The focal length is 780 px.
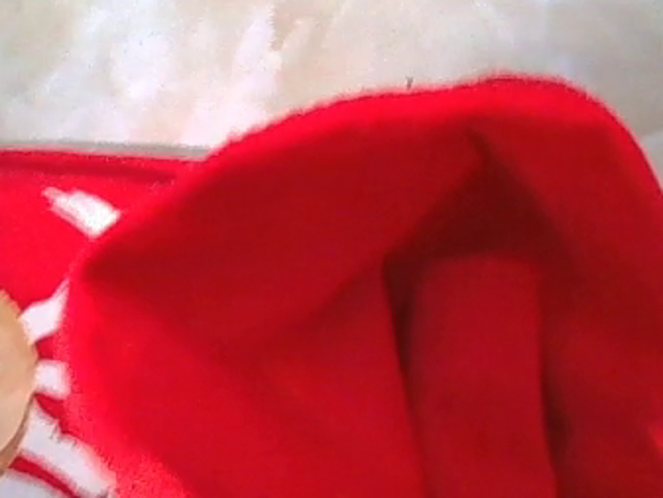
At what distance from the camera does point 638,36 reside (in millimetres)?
174

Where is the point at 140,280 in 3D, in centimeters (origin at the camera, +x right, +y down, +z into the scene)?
(-2.5, 0.4, 10.1)

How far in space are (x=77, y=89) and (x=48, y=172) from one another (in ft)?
0.125

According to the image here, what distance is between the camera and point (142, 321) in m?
0.101

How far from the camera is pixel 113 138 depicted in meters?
0.233

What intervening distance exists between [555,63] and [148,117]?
0.114m

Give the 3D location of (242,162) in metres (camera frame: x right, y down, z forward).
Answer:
(-0.011, -0.011, 0.100)

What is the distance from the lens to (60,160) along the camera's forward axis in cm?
22.2

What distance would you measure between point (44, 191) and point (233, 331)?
128 millimetres

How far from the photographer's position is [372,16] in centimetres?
20.5

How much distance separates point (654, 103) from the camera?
0.169 meters

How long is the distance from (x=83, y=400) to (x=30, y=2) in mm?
204

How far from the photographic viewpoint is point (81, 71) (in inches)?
9.66

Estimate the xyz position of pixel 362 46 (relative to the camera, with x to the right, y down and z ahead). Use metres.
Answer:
(0.008, -0.051, 0.204)

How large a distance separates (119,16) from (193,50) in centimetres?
3.3

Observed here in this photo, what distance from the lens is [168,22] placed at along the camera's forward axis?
235 mm

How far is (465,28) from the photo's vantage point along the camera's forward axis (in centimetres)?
19.3
